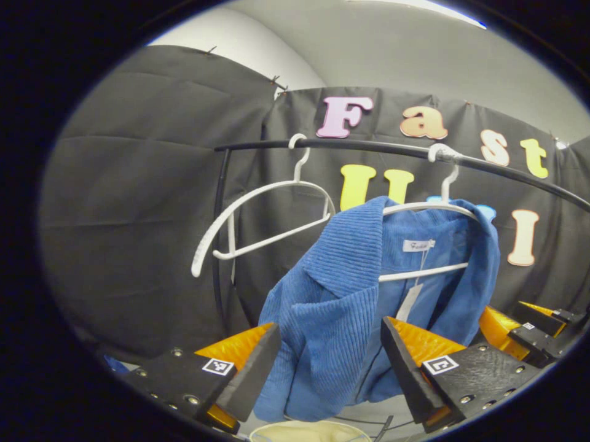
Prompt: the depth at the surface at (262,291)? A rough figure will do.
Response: ~1.00 m

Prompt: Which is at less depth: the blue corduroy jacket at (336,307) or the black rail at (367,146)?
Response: the blue corduroy jacket

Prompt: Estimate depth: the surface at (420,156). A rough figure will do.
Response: ~0.21 m

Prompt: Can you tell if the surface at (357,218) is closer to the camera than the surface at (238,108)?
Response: yes

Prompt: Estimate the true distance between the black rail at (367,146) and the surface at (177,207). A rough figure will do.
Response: ~0.87 m

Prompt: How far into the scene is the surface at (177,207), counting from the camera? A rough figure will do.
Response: ~0.81 m

